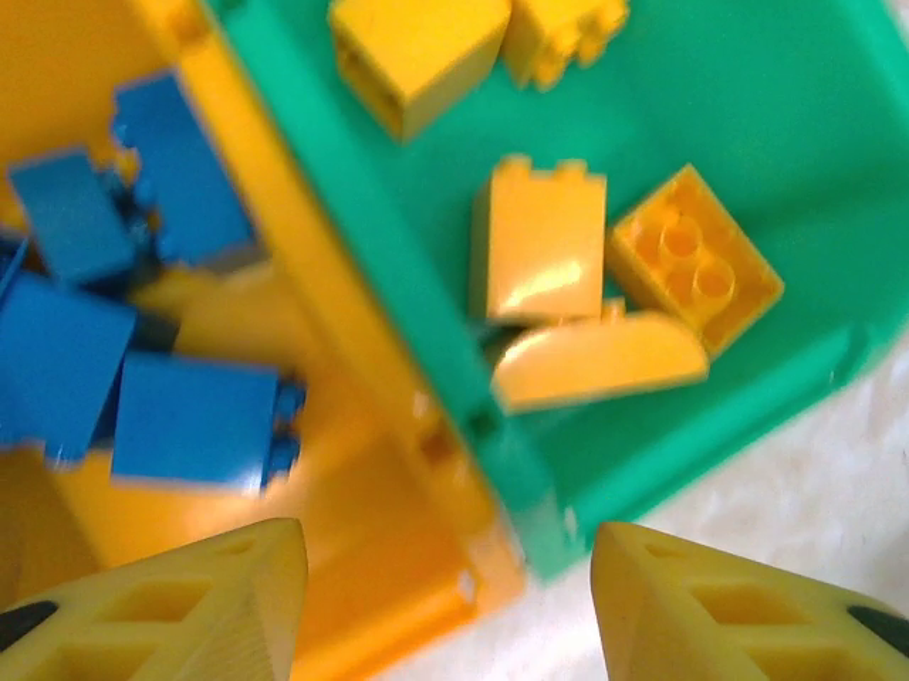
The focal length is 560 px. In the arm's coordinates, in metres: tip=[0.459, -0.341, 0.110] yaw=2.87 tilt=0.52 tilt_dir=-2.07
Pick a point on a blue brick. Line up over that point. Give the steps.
Blue brick: at (87, 244)
Where the gripper would land: (442, 532)
Error right in the picture ≈ -0.085 m
Error up in the picture ≈ 0.060 m
Picture right, in the arm's axes = (cos(yaw), sin(yaw)) = (cos(2.87), sin(2.87)) = (-0.963, 0.268)
Picture up, in the arm's axes = (-sin(yaw), cos(yaw)) = (-0.268, -0.963)
Move = error right × picture right + error up × picture up = -0.085 × (-0.963, 0.268) + 0.060 × (-0.268, -0.963) = (0.066, -0.081) m
Target = tip + move = (0.459, -0.341) + (0.066, -0.081) = (0.525, -0.422) m
Distance to move = √(0.066² + (-0.081)²) = 0.104 m
Lined up already (within 0.02 m)? 0.104 ≥ 0.02, so no
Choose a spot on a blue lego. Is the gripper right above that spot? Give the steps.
Blue lego: at (206, 424)
Where the gripper would land: (442, 532)
Error right in the picture ≈ -0.055 m
Error up in the picture ≈ 0.016 m
Picture right, in the arm's axes = (cos(yaw), sin(yaw)) = (cos(2.87), sin(2.87)) = (-0.963, 0.268)
Picture up, in the arm's axes = (-sin(yaw), cos(yaw)) = (-0.268, -0.963)
Move = error right × picture right + error up × picture up = -0.055 × (-0.963, 0.268) + 0.016 × (-0.268, -0.963) = (0.049, -0.030) m
Target = tip + move = (0.459, -0.341) + (0.049, -0.030) = (0.508, -0.371) m
Distance to move = √(0.049² + (-0.030)²) = 0.057 m
Lined up (within 0.02 m)? 0.057 ≥ 0.02, so no
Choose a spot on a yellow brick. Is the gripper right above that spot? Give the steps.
Yellow brick: at (412, 56)
Where the gripper would land: (442, 532)
Error right in the picture ≈ -0.004 m
Error up in the picture ≈ 0.113 m
Picture right, in the arm's axes = (cos(yaw), sin(yaw)) = (cos(2.87), sin(2.87)) = (-0.963, 0.268)
Picture up, in the arm's axes = (-sin(yaw), cos(yaw)) = (-0.268, -0.963)
Move = error right × picture right + error up × picture up = -0.004 × (-0.963, 0.268) + 0.113 × (-0.268, -0.963) = (-0.026, -0.110) m
Target = tip + move = (0.459, -0.341) + (-0.026, -0.110) = (0.433, -0.451) m
Distance to move = √((-0.026)² + (-0.110)²) = 0.113 m
Lined up (within 0.02 m)? 0.113 ≥ 0.02, so no
